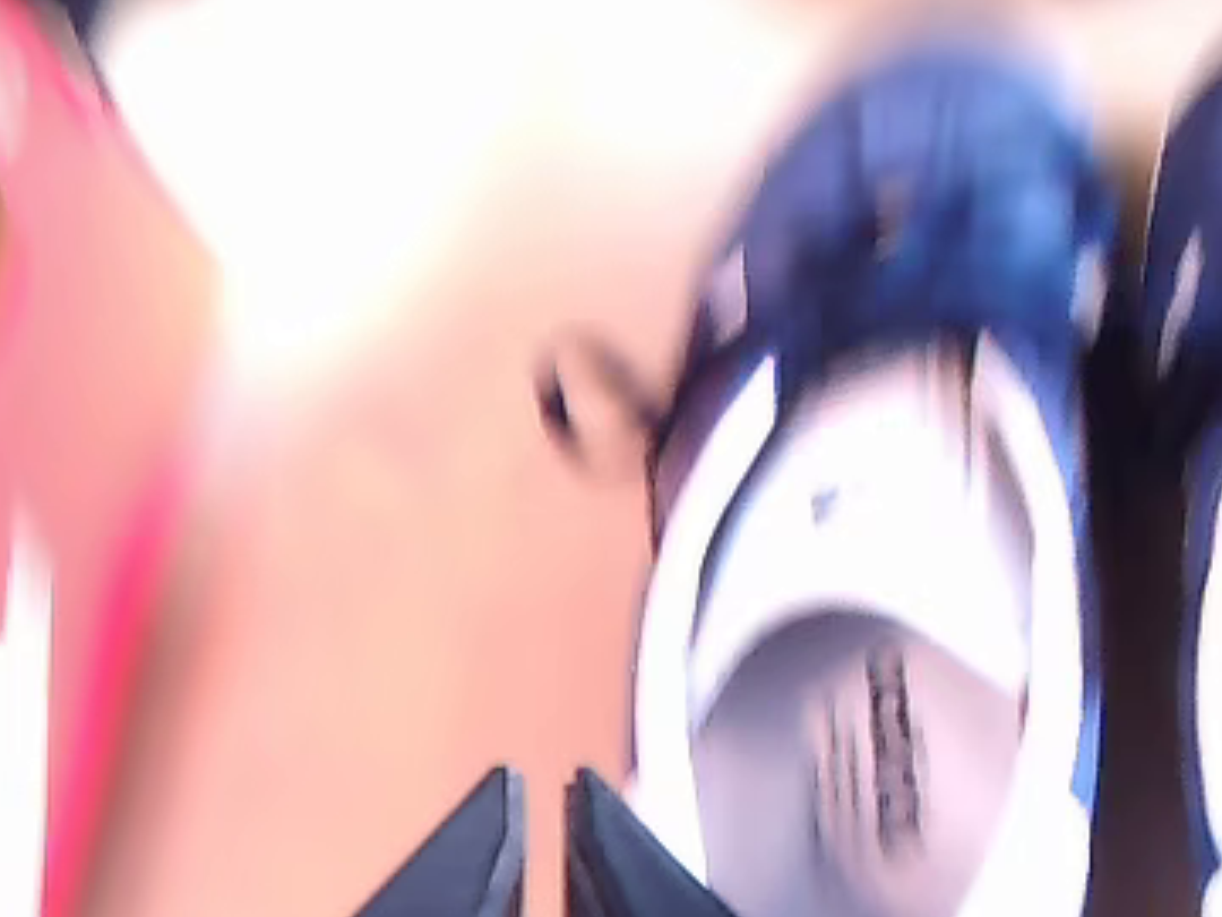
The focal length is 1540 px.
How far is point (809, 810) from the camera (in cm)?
30.0
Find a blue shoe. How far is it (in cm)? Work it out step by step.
Location: (802, 500)
Opposite edges: (660, 559), (1091, 575)
Apparent size = √((1091 - 660)² + (575 - 559)²) = 431 px
Actual size ≈ 7.1 cm
Distance from the camera = focal length · actual size / apparent size = 1540 · 7.1 / 431 = 25.4 cm
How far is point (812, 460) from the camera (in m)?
0.271
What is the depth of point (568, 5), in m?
0.469
